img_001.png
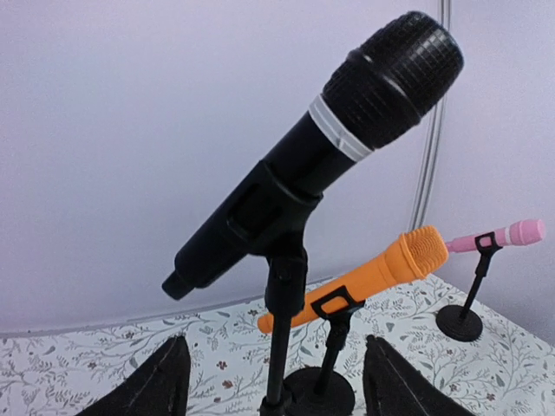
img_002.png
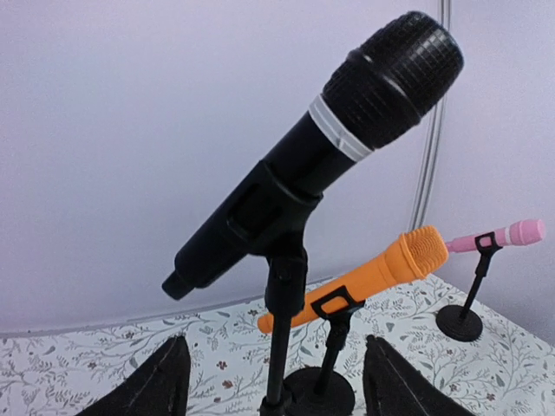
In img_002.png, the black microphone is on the right.
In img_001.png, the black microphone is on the right.
